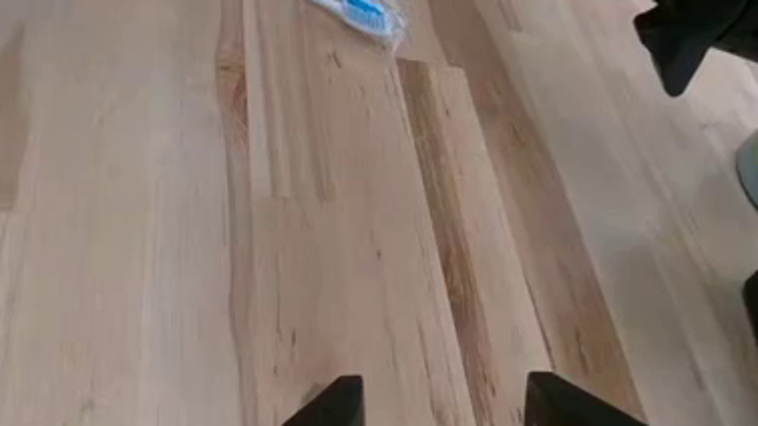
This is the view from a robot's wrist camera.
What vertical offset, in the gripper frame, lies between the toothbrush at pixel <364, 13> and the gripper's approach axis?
Up: 7.3 cm
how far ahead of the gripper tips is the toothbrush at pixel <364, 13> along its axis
Around 33.0 cm
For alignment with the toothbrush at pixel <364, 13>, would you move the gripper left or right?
Left
